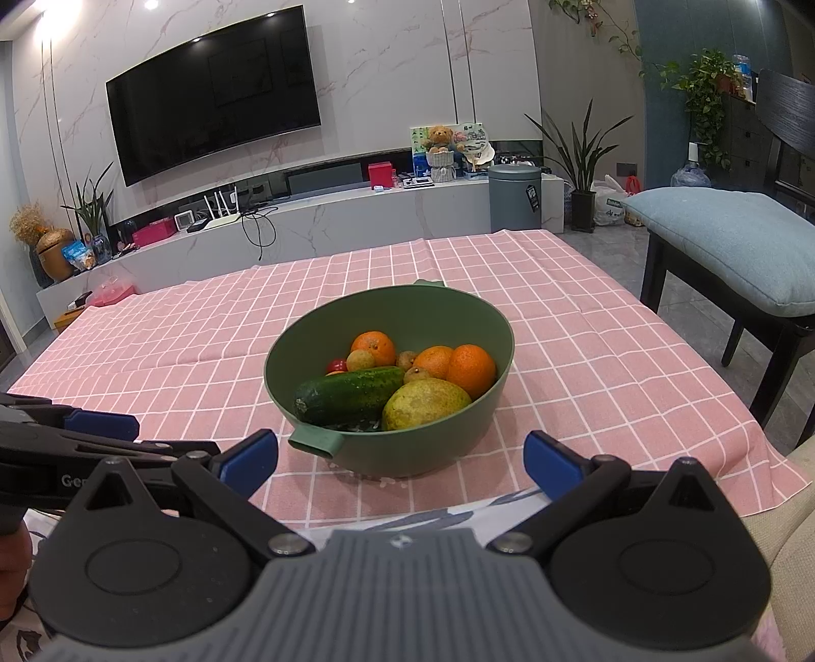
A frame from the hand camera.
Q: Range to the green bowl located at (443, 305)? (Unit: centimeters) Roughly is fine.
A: Roughly 37 cm from the viewpoint.
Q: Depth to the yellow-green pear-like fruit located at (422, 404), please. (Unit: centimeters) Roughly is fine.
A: It's roughly 27 cm from the lens.
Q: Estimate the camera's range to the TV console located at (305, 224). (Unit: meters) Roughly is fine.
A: It's 1.78 m away.
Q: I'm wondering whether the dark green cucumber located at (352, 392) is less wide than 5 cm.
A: Yes.
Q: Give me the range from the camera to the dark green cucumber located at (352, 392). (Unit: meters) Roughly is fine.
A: I'd say 0.28 m.
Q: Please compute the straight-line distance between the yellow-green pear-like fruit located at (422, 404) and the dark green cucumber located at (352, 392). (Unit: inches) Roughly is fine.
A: 2 in
